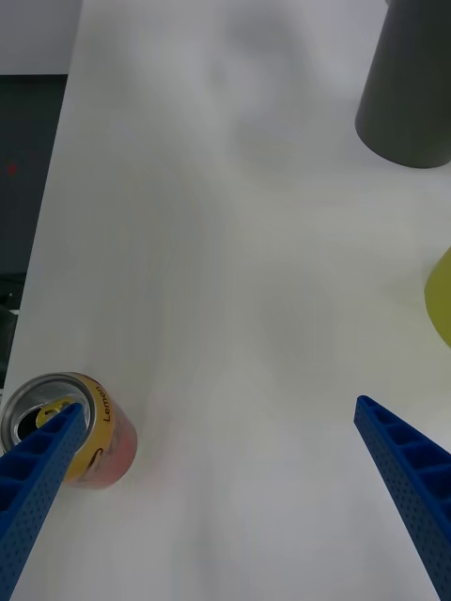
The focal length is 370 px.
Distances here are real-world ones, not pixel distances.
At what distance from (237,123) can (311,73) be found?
20.0cm

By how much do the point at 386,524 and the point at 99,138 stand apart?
569 mm

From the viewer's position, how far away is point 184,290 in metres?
0.40

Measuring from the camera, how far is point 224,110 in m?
0.57

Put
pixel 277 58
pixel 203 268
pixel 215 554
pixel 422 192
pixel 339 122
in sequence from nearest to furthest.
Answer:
pixel 215 554 → pixel 203 268 → pixel 422 192 → pixel 339 122 → pixel 277 58

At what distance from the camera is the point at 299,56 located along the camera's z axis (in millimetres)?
657

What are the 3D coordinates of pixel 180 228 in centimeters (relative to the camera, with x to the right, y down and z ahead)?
(-4.9, -9.0, 44.7)

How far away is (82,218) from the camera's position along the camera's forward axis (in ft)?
1.48

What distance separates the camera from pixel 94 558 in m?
0.28

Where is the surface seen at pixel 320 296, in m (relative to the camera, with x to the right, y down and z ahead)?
(0.110, -0.008, 0.412)

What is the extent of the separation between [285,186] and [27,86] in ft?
6.08

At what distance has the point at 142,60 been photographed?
625 millimetres

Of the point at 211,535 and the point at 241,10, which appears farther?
the point at 241,10

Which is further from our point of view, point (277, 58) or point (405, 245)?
point (277, 58)

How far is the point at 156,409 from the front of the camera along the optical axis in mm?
336

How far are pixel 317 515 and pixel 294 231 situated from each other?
0.31 meters

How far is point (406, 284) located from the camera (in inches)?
16.68
